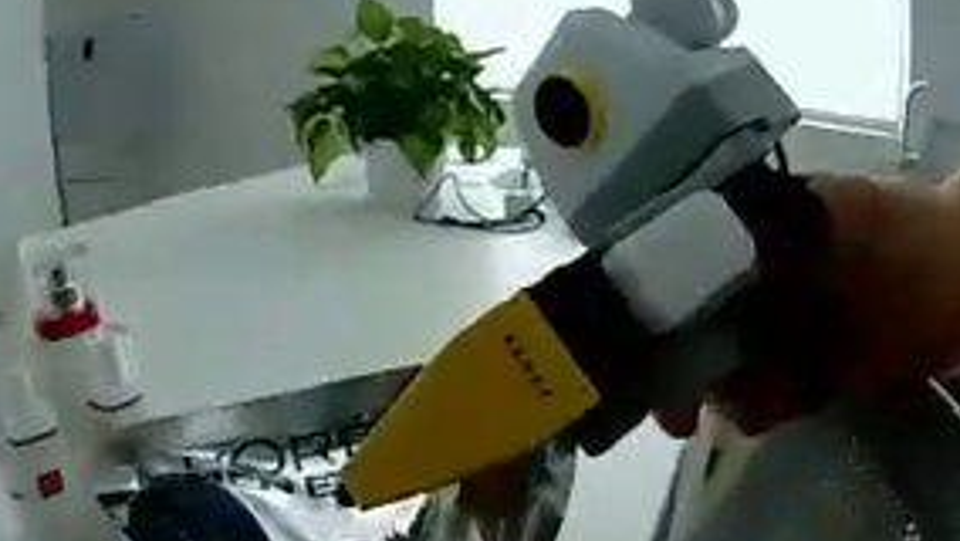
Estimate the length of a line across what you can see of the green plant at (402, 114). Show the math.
True span ≈ 36.0 cm
Edge pixels: (309, 70), (486, 155)
Span in the image = √((486 - 309)² + (155 - 70)²) = 196 px
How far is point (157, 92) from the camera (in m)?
3.156
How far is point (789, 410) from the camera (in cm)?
19.7
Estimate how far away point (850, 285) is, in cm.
18.1
